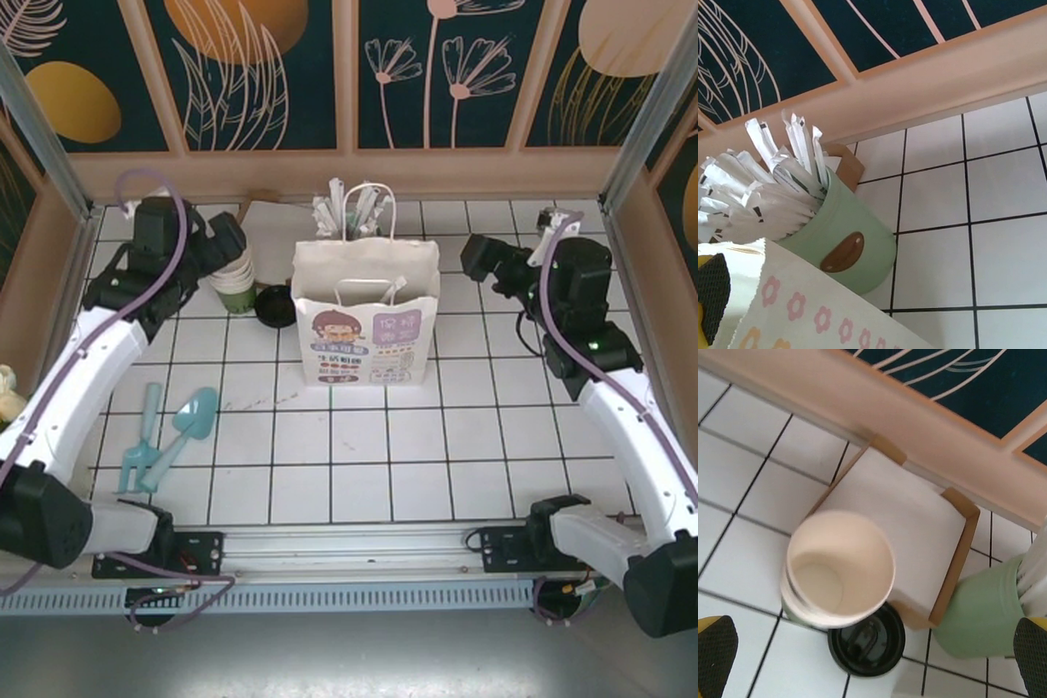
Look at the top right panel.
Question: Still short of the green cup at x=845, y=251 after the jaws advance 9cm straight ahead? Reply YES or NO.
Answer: YES

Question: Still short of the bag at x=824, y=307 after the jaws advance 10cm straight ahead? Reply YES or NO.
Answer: NO

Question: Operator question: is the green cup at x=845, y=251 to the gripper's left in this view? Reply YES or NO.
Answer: YES

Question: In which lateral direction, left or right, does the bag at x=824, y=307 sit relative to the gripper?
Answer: Pretty sure it's left.

